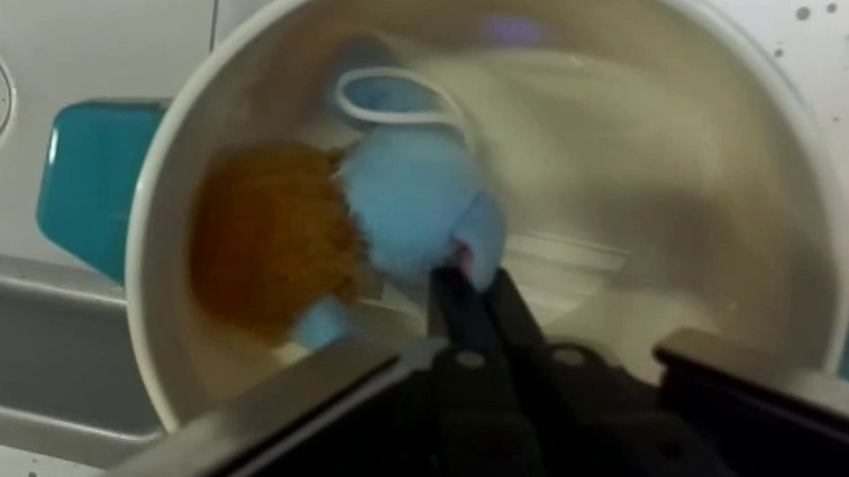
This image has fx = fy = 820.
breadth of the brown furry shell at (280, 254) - 36 millimeters
